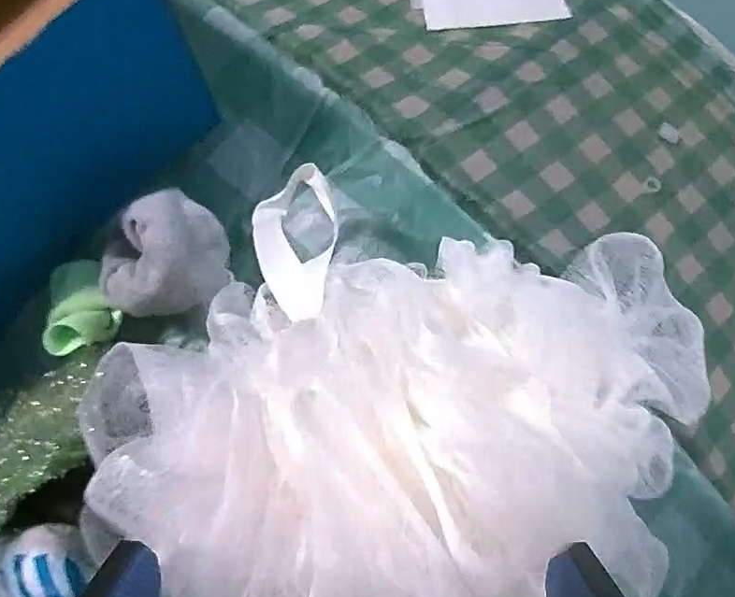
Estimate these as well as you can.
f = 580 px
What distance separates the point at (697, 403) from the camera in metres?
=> 0.119
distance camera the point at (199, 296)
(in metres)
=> 0.207
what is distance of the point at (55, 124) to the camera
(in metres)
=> 0.180
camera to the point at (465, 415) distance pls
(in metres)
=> 0.120
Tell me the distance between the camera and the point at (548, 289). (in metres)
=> 0.135
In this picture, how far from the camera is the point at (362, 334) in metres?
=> 0.136
